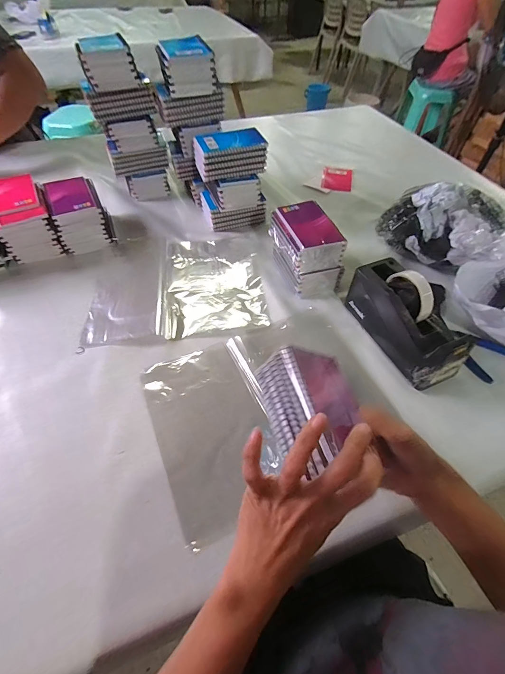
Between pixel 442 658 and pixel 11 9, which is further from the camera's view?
pixel 11 9

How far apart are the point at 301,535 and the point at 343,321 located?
38.6 cm

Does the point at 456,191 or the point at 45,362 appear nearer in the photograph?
the point at 45,362

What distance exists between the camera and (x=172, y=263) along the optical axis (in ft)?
2.137

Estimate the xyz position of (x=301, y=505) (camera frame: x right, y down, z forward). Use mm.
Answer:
(37, 129, 245)

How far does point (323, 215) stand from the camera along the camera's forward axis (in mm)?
577

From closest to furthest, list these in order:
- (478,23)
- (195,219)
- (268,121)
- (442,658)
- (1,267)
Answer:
1. (442,658)
2. (1,267)
3. (195,219)
4. (268,121)
5. (478,23)

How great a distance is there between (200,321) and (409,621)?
0.461m

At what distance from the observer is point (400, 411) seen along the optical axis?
1.526ft

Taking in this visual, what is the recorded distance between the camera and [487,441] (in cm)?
47.3

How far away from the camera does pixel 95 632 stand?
0.311 m

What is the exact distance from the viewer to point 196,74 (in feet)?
1.950

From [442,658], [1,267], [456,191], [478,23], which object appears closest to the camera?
[442,658]

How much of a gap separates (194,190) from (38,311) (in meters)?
0.433

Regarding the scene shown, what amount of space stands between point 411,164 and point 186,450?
3.412ft

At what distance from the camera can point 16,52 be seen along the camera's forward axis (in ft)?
2.466

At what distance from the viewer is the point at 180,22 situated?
2.036m

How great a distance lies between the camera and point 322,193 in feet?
2.705

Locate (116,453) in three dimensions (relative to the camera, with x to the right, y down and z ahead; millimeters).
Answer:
(-179, 154, 424)

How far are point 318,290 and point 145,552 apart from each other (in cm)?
47.5

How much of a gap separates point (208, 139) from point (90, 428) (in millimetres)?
559

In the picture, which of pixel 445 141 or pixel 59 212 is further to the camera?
pixel 445 141

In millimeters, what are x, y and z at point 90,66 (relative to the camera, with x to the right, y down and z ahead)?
(-296, -493, 585)
